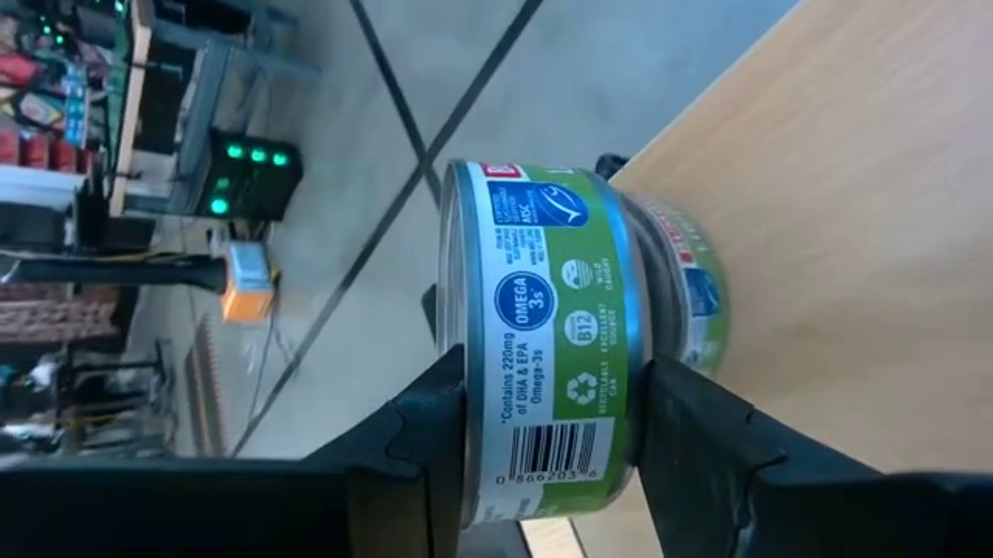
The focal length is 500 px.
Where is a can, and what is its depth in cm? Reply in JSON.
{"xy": [543, 287], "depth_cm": 9.0}
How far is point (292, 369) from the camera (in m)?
2.854
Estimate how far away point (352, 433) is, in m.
0.066
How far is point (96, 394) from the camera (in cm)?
453.7
